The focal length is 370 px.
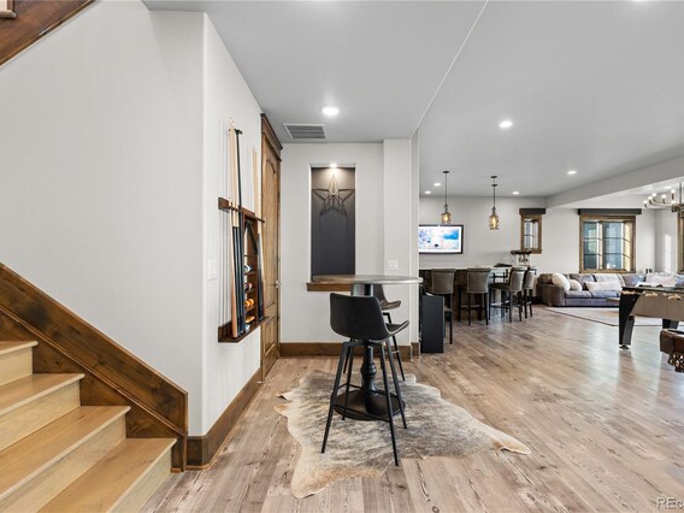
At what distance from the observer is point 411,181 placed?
174 inches

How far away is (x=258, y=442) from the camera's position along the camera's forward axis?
2444 millimetres

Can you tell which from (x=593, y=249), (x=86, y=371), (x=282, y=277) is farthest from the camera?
(x=593, y=249)

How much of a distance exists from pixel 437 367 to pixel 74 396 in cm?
325

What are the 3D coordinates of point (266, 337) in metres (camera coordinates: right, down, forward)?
(-0.77, 0.84, 3.84)

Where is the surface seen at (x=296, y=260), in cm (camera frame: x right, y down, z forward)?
(-55, 5, 454)

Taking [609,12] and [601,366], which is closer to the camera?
[609,12]

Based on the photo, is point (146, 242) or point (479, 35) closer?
point (146, 242)

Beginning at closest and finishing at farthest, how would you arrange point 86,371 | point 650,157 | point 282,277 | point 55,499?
point 55,499 → point 86,371 → point 282,277 → point 650,157

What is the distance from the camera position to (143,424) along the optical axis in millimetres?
2131

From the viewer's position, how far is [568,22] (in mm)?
2544

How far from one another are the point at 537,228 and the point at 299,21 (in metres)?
9.76

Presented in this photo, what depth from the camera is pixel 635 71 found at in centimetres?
323

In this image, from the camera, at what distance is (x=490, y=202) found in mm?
10113

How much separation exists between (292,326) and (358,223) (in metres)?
1.51

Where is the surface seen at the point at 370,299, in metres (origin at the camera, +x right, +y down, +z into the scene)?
(0.17, 0.26, 2.24)

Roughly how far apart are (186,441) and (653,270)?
1220cm

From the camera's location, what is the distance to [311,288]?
14.8 ft

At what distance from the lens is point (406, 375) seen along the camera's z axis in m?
3.81

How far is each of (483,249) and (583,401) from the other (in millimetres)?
7386

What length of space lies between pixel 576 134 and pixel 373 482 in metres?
5.14

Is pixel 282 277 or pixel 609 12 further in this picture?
pixel 282 277

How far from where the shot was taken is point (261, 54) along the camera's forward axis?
2.64 m
